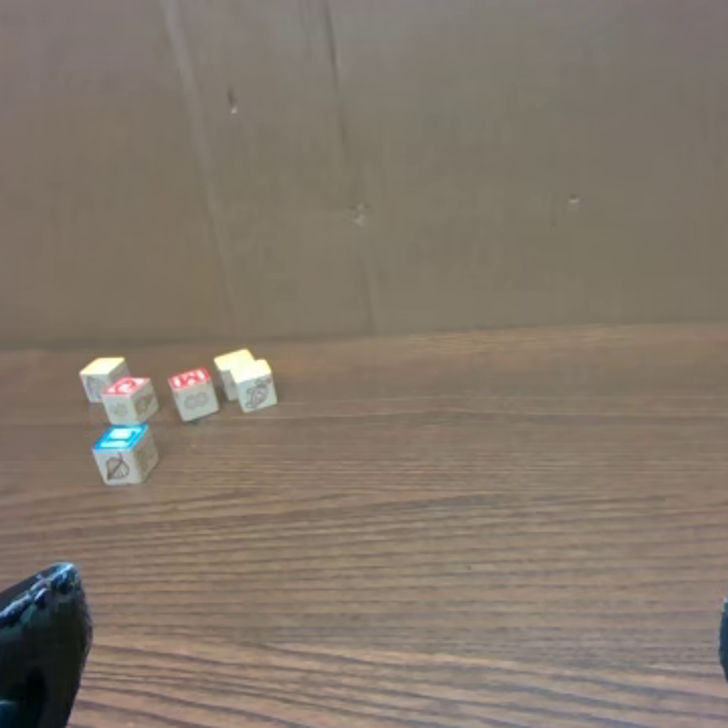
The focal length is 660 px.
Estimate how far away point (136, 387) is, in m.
0.54
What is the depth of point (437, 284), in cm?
62.3
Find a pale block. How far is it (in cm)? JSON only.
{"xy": [130, 397], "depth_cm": 53.0}
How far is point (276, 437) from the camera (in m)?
0.50
